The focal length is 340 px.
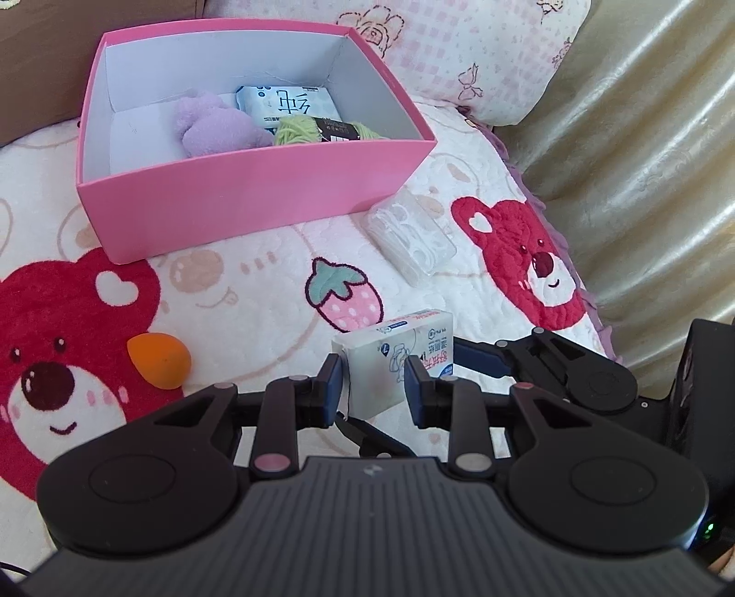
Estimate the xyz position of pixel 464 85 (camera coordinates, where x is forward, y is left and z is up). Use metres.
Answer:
(0.485, -0.155, 0.332)

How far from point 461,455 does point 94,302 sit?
282 mm

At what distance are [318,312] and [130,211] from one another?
174 millimetres

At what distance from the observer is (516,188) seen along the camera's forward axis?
0.498 meters

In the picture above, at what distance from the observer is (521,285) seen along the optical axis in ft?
1.336

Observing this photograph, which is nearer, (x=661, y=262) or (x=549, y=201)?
(x=661, y=262)

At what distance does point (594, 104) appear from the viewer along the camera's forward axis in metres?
0.593

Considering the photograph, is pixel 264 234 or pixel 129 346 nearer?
pixel 129 346

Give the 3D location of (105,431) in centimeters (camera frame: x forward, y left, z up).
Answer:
(17.7, 19.4, -10.6)

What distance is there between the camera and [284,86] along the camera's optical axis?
0.352 m

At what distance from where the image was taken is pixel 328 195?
0.293m

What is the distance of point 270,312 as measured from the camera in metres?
0.276

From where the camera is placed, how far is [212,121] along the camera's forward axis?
275 mm

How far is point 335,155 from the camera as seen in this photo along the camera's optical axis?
0.241m

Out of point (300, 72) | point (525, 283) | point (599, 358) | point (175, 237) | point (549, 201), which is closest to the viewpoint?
point (599, 358)

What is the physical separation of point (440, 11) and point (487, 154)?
243 millimetres

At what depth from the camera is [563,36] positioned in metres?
0.442

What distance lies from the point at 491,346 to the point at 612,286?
0.623 m

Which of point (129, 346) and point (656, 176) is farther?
point (656, 176)

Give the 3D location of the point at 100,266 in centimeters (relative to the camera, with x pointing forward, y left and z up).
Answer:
(22.2, 22.6, 1.6)

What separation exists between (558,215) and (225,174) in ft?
2.532

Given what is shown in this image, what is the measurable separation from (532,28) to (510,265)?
0.416m

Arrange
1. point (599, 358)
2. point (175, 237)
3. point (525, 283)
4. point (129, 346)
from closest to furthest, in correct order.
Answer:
point (599, 358), point (129, 346), point (175, 237), point (525, 283)
